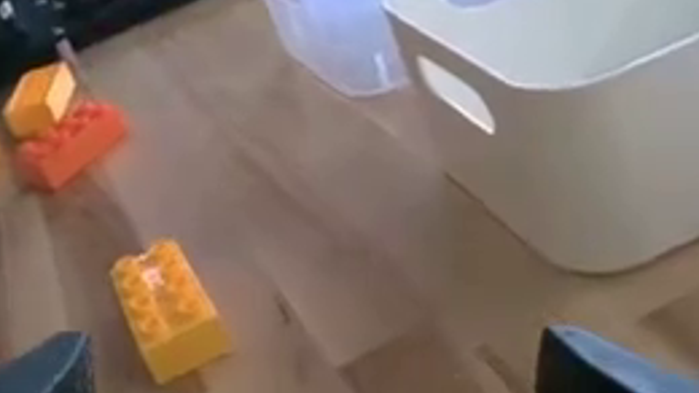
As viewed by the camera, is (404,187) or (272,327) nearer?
(272,327)

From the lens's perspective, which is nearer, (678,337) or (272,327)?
(678,337)

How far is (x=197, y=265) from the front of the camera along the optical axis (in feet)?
1.307

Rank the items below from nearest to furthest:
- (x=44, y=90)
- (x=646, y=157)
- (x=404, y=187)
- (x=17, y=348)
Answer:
(x=646, y=157) < (x=17, y=348) < (x=404, y=187) < (x=44, y=90)

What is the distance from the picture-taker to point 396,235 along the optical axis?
1.251 feet

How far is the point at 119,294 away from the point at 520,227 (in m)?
0.164

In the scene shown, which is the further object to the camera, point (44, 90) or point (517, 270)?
point (44, 90)

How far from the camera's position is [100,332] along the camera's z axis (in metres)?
0.371

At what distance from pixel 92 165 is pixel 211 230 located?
13.4 cm

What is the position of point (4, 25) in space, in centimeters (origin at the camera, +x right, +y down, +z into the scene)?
(-27.2, -13.5, 66.0)

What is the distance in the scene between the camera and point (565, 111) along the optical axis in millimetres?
280

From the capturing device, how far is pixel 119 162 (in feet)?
1.674

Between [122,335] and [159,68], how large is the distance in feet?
0.996

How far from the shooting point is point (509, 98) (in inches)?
11.52

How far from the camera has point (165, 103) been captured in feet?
1.867

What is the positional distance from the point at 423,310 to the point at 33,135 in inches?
13.41

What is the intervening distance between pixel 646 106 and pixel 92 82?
462 mm

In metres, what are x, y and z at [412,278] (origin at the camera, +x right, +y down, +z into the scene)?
(0.024, 0.033, 0.355)

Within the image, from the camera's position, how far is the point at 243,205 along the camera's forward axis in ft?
1.421

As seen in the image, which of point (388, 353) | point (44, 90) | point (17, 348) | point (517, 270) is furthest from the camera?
point (44, 90)

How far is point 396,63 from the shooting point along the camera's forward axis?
0.489 m

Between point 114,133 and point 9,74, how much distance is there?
0.206m

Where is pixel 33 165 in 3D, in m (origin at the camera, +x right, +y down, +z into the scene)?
(-0.187, -0.018, 0.498)
